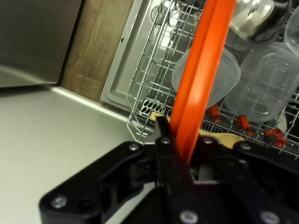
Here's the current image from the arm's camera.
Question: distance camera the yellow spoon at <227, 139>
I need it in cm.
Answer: It's roughly 70.6 cm from the lens.

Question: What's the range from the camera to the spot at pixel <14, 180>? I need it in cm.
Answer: 44.4 cm or so.

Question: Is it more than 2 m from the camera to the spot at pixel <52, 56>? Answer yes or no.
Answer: no

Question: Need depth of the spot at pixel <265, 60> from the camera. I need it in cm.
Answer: 59.9 cm from the camera.

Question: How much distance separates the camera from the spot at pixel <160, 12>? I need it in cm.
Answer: 99.3 cm from the camera.

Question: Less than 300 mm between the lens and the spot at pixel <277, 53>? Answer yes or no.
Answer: no

